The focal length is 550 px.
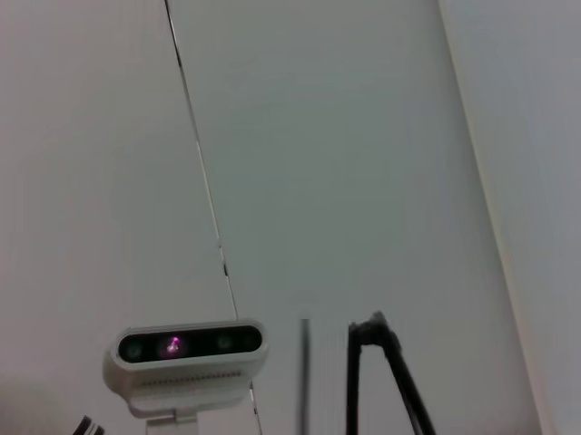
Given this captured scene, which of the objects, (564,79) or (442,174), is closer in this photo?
(564,79)

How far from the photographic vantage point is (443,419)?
749mm

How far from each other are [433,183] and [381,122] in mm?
110

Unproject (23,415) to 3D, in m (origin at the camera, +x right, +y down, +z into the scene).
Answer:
(-0.336, 0.242, 0.680)

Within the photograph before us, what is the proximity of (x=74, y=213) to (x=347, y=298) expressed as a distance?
36.7 cm

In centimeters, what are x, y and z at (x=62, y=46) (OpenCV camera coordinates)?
(-29.6, -21.8, 70.1)

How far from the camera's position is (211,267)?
716 millimetres

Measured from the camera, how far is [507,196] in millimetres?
713

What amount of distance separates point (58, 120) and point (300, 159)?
1.014ft

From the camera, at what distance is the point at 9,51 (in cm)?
69.4

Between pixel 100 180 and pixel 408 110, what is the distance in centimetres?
41.8

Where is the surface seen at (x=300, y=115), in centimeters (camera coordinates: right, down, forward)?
(0.6, -13.9, 73.6)

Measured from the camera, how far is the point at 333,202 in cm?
73.8

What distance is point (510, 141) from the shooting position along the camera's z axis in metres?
0.68

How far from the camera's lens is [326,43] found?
0.74 metres

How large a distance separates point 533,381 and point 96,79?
697 mm

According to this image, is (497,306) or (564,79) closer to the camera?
(564,79)

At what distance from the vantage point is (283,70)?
28.90 inches

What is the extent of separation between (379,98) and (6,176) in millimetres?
487

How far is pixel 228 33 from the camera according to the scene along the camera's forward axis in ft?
2.38
